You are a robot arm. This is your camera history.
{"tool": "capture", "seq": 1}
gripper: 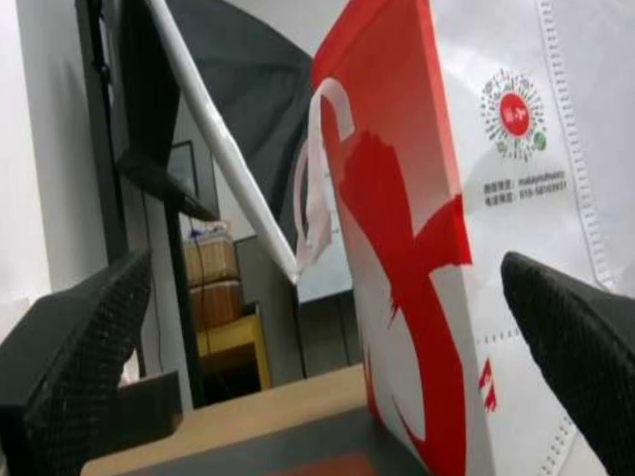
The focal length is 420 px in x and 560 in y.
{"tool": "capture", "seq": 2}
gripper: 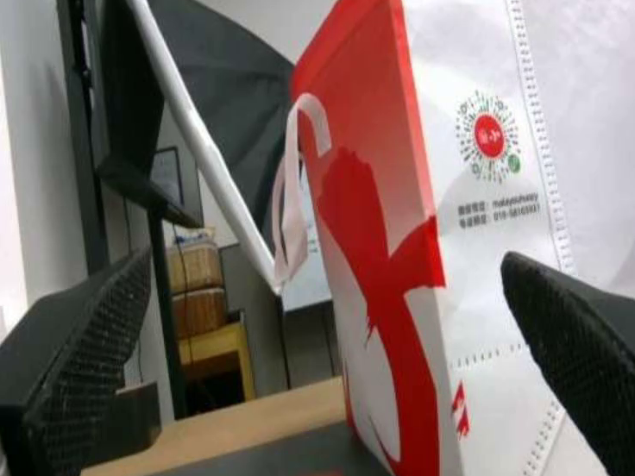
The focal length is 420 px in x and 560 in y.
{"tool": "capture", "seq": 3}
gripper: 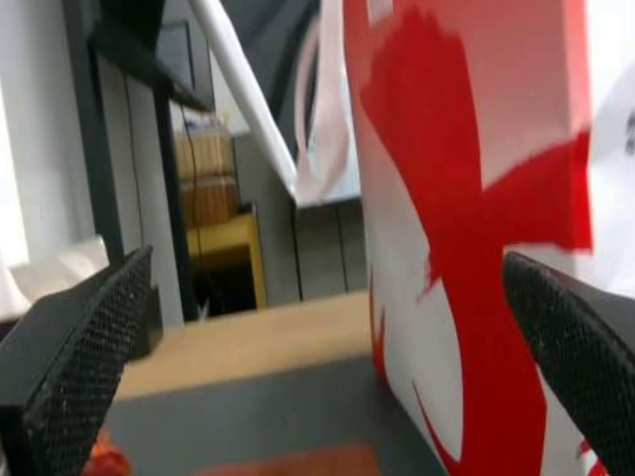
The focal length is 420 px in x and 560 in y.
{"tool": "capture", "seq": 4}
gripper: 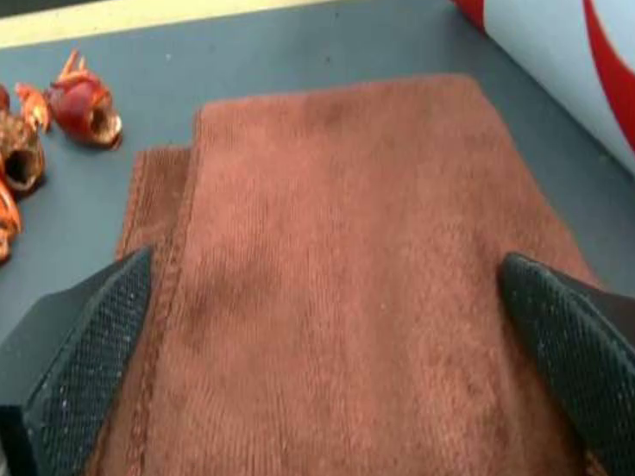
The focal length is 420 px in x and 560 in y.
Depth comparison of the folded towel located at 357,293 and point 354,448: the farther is the folded towel located at 357,293.
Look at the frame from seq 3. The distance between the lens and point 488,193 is twenty centimetres.
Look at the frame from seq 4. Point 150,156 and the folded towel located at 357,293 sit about eleven centimetres from each other.
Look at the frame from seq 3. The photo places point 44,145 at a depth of eighty-three centimetres.
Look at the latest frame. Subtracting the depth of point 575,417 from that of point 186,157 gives nine centimetres.
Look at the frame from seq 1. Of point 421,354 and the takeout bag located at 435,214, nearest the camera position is the takeout bag located at 435,214.
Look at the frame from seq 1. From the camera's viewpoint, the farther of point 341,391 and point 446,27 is point 341,391.
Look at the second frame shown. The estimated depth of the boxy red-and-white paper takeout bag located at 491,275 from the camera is twenty-eight centimetres.
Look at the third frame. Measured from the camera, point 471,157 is twenty centimetres away.
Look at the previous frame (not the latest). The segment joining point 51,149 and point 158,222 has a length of forty-one centimetres.
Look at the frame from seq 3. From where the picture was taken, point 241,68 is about eighty-one centimetres away.
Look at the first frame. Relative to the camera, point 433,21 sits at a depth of twenty-seven centimetres.
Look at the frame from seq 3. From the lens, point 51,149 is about eighty-five centimetres away.
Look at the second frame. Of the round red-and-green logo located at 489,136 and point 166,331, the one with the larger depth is point 166,331.
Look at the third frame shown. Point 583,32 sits sixteen centimetres from the camera.
